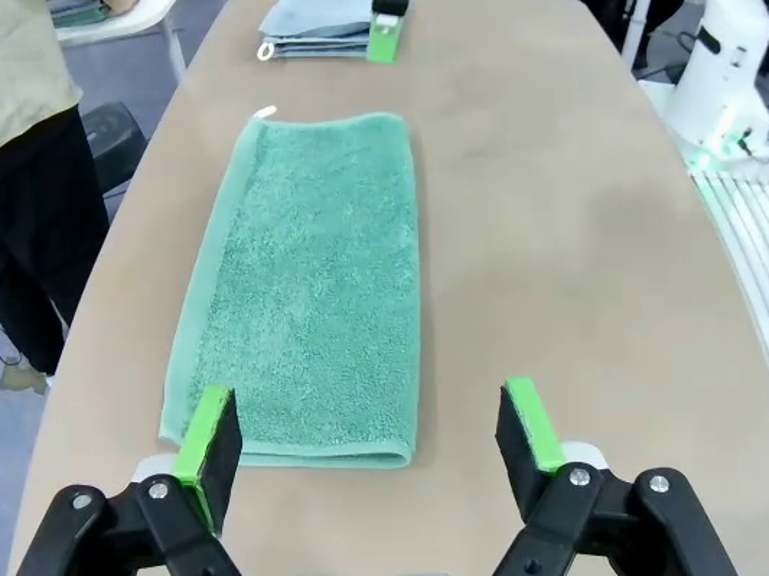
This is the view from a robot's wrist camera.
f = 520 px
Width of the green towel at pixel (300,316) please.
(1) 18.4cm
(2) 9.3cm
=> 1
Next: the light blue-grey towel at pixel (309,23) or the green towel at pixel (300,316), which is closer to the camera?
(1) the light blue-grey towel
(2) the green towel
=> 2
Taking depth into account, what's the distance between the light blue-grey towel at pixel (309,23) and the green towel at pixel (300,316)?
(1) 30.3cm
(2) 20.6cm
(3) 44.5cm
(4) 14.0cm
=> 3
